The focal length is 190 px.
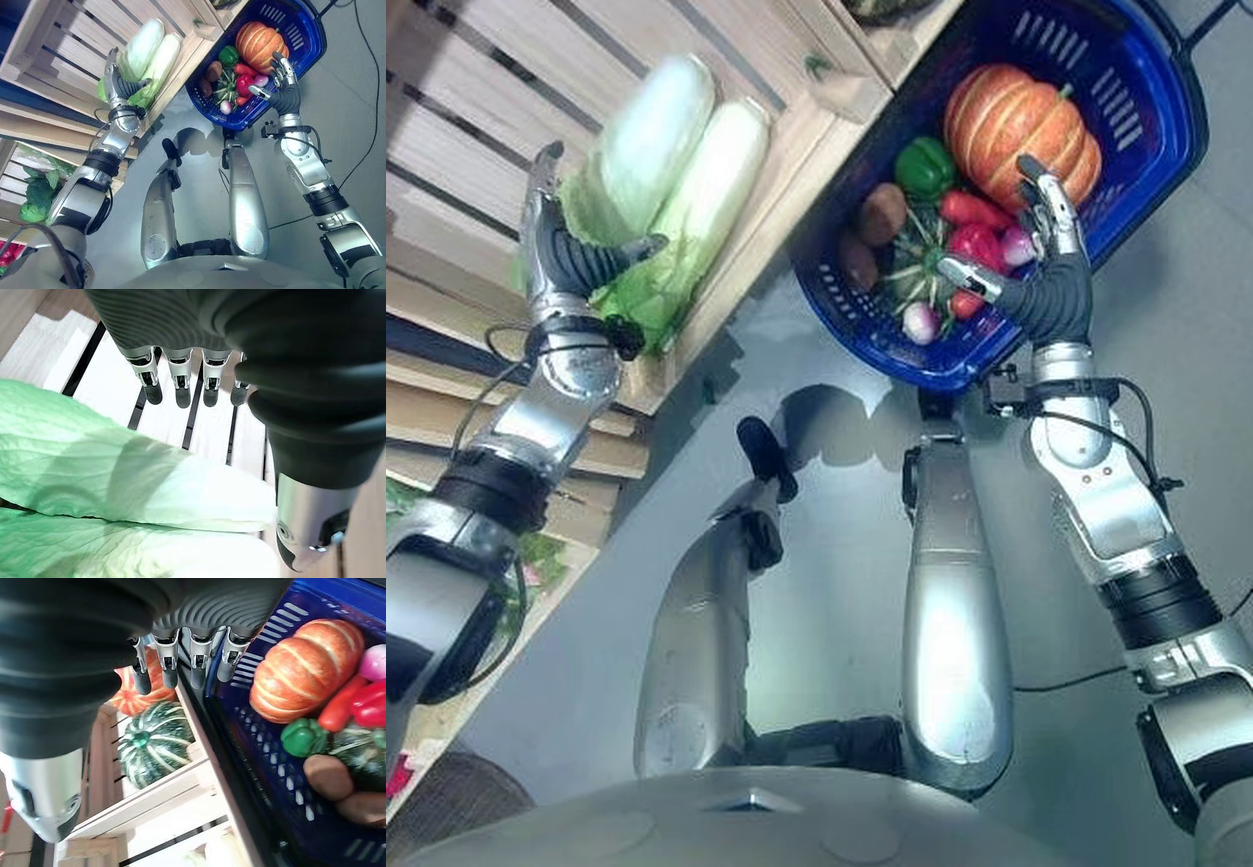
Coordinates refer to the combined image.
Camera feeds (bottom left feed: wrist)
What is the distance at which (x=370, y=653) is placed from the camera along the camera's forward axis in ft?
0.937

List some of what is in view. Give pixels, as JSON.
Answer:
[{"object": "orange pumpkin", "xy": [129, 698]}, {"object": "green striped pumpkin", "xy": [151, 749]}]

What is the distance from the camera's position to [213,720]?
1.369 feet

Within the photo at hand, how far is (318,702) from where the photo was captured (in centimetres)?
33.5

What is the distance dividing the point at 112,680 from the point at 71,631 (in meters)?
0.021

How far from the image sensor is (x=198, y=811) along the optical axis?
48.9 cm

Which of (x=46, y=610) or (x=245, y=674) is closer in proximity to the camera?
(x=46, y=610)

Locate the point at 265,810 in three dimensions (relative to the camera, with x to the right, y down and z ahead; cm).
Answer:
(13.6, 13.2, 32.1)

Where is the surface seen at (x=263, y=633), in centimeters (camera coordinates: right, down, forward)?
(17.3, -21.4, 41.8)

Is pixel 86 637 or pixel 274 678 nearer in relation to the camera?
pixel 86 637

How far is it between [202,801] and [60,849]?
1.111 ft

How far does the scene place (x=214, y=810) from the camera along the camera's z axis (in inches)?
18.56

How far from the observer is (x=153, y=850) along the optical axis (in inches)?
19.21

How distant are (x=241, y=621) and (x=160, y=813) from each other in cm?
50.0

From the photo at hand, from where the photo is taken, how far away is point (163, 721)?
452mm

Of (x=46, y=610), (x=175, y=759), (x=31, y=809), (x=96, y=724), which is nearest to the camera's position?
(x=46, y=610)

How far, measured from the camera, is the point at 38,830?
79mm

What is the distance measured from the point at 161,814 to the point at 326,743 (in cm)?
41.4
